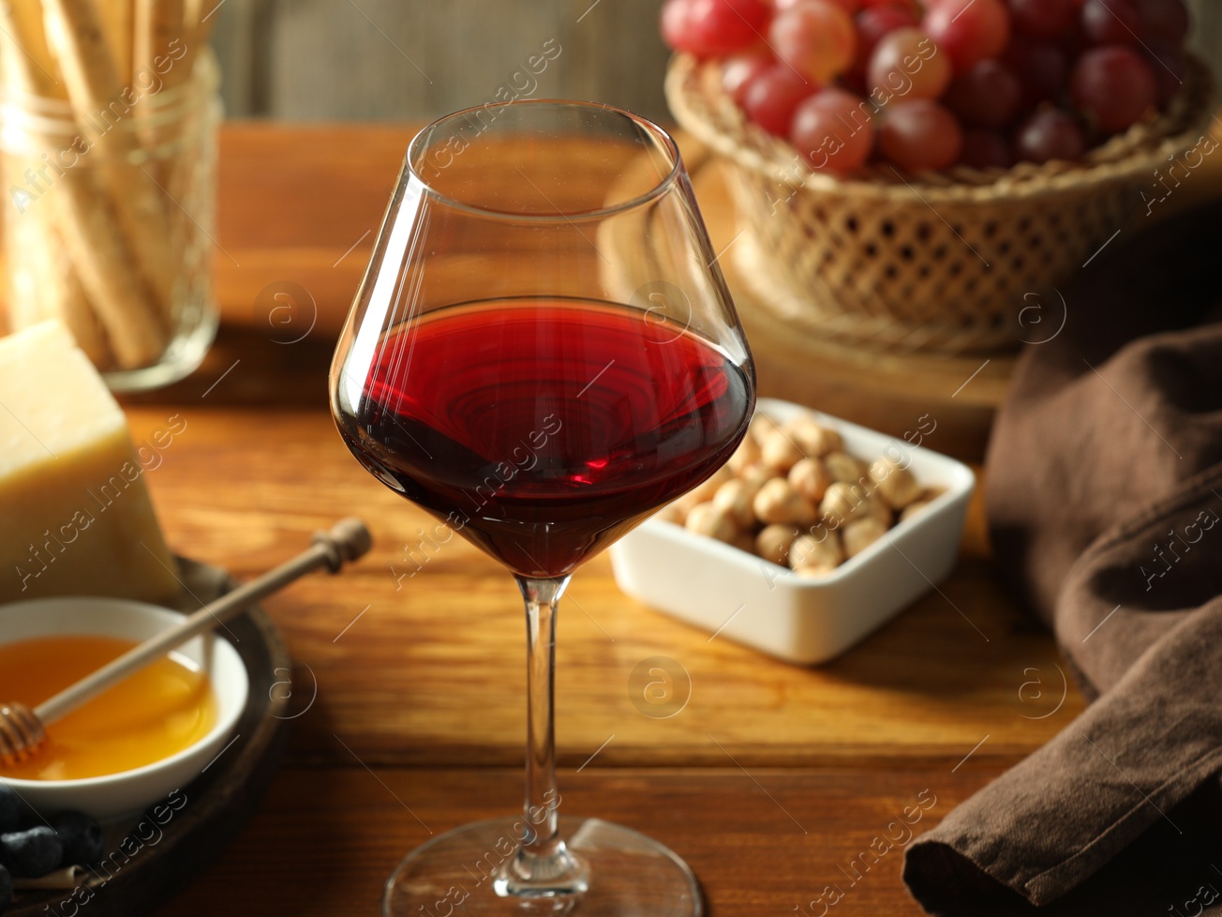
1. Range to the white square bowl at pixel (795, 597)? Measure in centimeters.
70
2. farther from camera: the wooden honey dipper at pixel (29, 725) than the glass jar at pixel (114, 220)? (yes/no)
No
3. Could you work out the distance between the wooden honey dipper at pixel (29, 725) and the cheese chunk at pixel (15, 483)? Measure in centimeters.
8
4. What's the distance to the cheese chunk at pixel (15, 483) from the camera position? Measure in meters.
0.69
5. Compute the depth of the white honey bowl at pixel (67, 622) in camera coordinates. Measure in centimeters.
69
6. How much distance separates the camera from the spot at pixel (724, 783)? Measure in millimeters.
669
